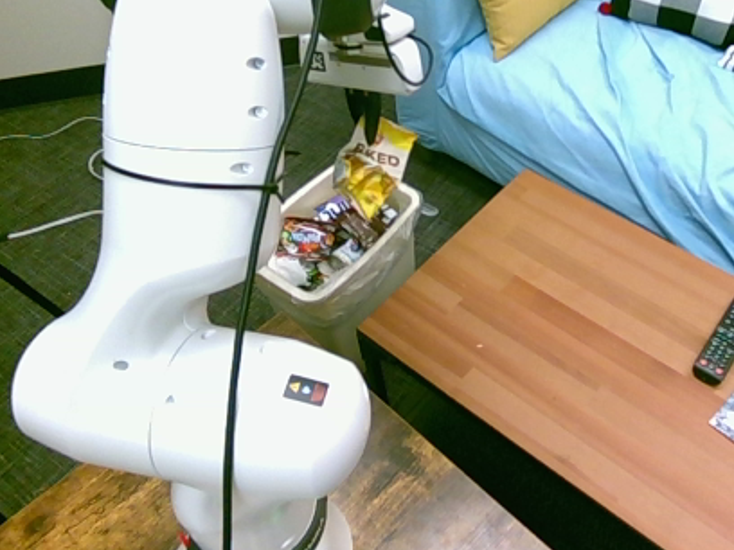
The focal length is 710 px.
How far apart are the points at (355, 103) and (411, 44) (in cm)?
13.8
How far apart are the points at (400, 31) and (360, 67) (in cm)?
8.9
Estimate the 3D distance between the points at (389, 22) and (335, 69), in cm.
12.5
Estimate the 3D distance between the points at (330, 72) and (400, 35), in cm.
14.4
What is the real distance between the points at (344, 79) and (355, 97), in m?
0.032
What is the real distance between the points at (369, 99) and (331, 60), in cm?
8.0
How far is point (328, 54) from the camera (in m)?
1.051
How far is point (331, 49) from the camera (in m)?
1.039
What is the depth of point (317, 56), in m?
1.063
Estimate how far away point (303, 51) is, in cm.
106.7
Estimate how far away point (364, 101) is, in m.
1.066
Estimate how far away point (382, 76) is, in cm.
101.7
